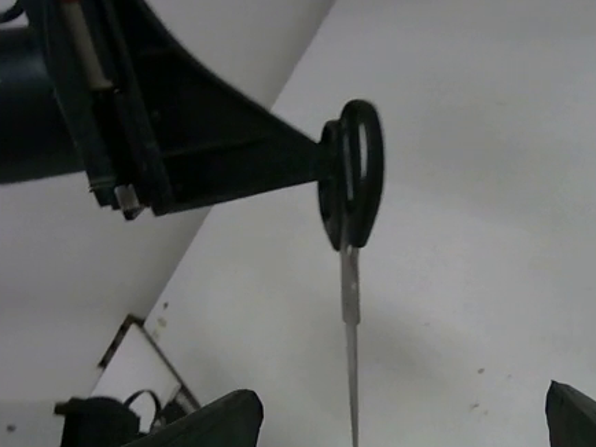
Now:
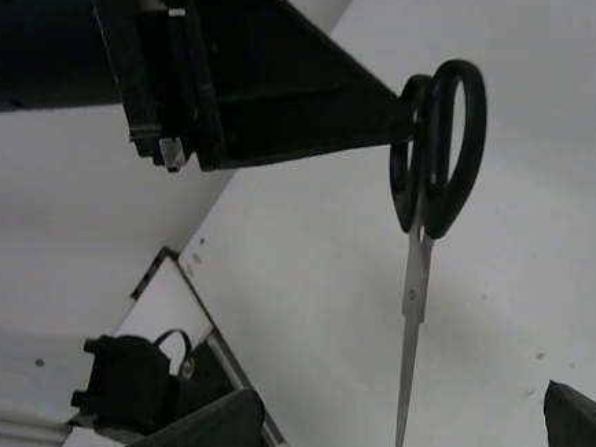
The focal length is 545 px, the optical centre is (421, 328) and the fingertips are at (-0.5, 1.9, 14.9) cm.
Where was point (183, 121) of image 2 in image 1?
[134, 174]
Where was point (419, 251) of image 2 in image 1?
[349, 263]
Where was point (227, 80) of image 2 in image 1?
[169, 139]
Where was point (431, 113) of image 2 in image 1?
[343, 146]
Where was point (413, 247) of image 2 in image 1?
[343, 262]
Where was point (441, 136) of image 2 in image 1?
[352, 164]
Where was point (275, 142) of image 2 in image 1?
[215, 186]
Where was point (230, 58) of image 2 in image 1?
[168, 121]
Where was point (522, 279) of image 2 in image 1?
[460, 303]
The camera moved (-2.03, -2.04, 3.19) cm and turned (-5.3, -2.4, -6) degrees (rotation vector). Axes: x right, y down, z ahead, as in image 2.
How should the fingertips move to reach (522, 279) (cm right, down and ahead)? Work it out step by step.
In image 1: (460, 303)
Lens distortion: small
Without the rotation = (460, 303) rotated by (5.3, 2.4, 6) degrees = (489, 257)
Parallax in x = 489 - 522 = -33 px
Pixels from centre = 489 - 421 = 68 px
Depth = (focal length * move right - pixels from centre * move ahead) / parallax = (545 * (-2.03) - 68 * 3.19) / (-33) = (-1106.35 - 216.92) / (-33) = -1323.27 / (-33) = 40.1 cm
Right of the camera = (x - centre x) * depth / focal length = (522 - 421) * 40.1 / 545 = 7.4 cm
Down from the camera = (y - centre y) * depth / focal length = (279 - 328) * 40.1 / 545 = -3.6 cm
From the fingertips = (right, down, depth) - fingertips = (7.4, -3.6, 40.1) - (-0.5, 1.9, 14.9) = (7.9, -5.5, 25.2) cm
If I closed now, would that point be between the fingertips? no
